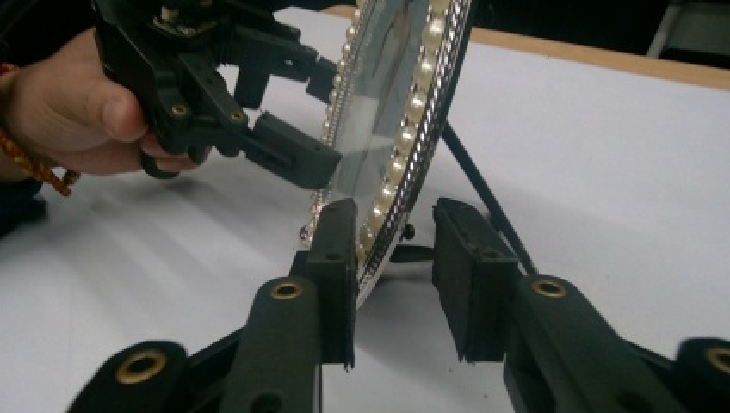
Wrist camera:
Could you estimate how far the spot at [80, 377] is from the camera, in centimetres?
17.1 cm
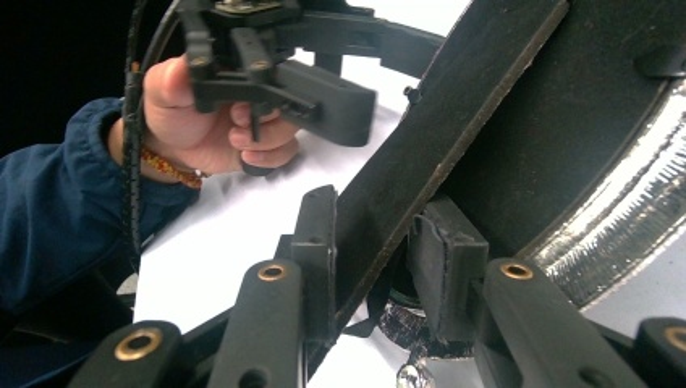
Could you estimate how far the spot at [547, 215] is from the camera, in centimetres?
7.4 cm
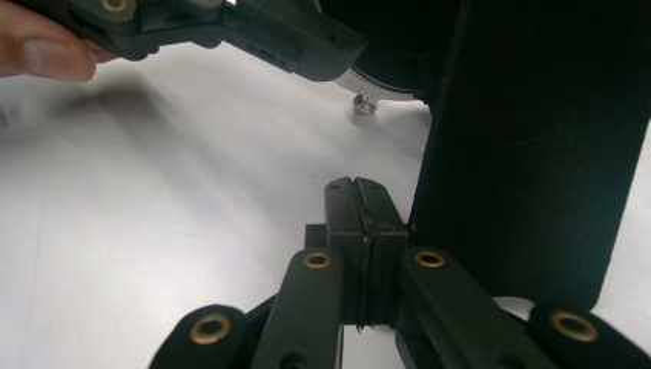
Could you estimate how far the spot at [561, 229] is from the camera, in centimetres?
10.5 cm
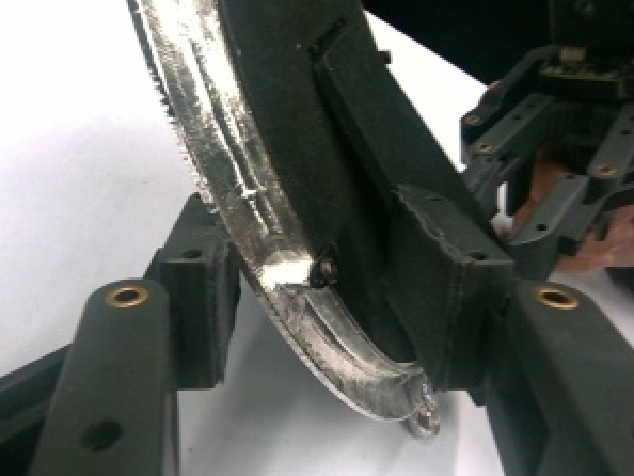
Could you estimate how far the spot at [103, 325] is from the camera, in centimetres?
6.6 cm
